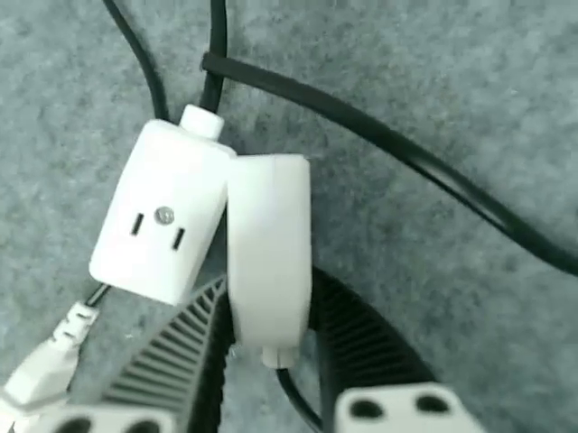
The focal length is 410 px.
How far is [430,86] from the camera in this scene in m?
0.125

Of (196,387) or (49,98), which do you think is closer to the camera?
(196,387)

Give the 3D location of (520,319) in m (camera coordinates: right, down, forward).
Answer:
(0.067, 0.030, 0.118)

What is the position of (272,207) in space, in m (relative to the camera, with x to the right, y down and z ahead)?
(-0.004, -0.002, 0.102)

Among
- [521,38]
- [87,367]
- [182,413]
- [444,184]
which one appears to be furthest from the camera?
[87,367]

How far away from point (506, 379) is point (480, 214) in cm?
5.5

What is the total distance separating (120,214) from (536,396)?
0.419ft

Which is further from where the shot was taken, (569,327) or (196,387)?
(569,327)

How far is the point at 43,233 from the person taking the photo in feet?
0.492

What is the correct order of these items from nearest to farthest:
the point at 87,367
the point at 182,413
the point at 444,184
the point at 182,413
the point at 444,184
the point at 87,367

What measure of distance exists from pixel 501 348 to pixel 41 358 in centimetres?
14.2

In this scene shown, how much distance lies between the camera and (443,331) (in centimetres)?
12.2

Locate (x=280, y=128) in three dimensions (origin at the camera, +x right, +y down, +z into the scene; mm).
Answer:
(-2, -29, 133)

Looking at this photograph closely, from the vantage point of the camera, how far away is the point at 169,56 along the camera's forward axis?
0.466 ft

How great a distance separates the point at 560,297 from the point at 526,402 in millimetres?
32

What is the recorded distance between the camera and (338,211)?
12.9cm

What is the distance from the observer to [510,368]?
0.388 feet

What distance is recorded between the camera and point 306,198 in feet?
0.338

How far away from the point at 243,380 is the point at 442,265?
73 mm

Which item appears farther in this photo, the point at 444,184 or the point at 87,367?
the point at 87,367

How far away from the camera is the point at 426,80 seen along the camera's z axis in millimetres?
125

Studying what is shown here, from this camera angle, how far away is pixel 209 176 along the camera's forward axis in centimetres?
11.1
